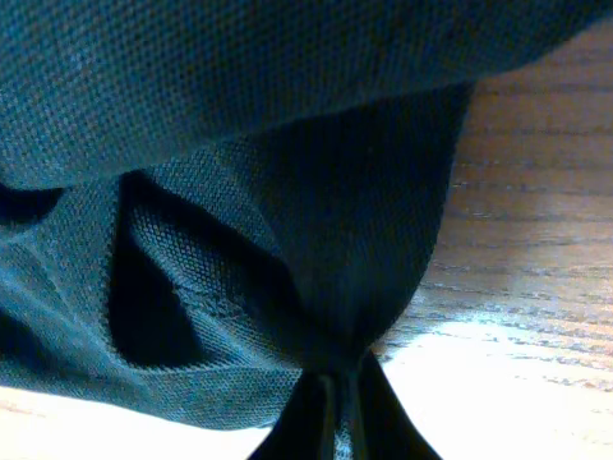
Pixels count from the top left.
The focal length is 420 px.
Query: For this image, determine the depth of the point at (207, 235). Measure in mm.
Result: about 84 millimeters
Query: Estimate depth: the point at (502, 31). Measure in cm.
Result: about 5.4 centimeters
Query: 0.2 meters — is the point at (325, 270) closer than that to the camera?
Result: yes
